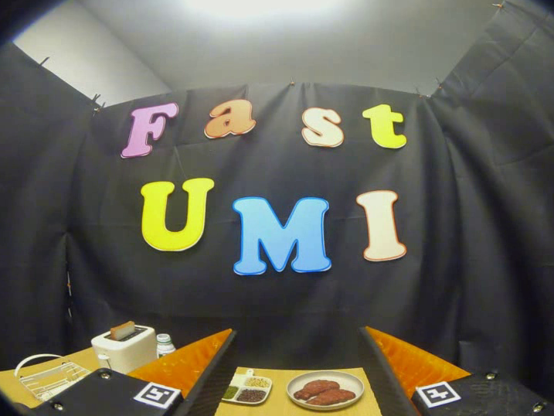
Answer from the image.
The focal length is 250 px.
Find out if point [264, 59] is farther than 310 centimeters from the camera
[A] No [B] Yes
[A] No
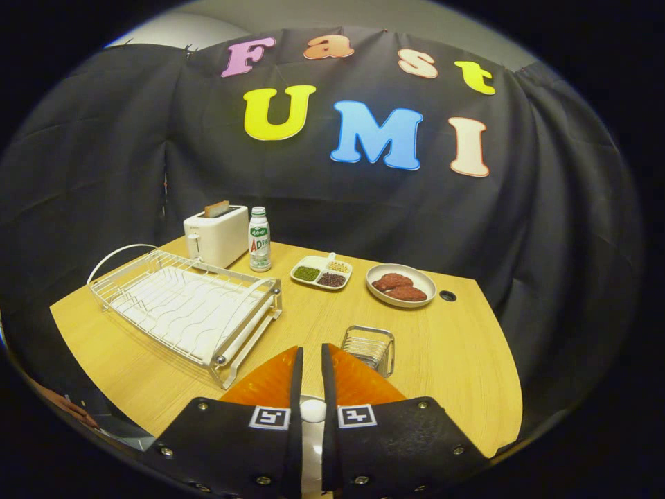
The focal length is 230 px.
Find out if the bottle located at [259, 239] is farther than 40 centimeters from the camera
[A] No [B] Yes
[B] Yes
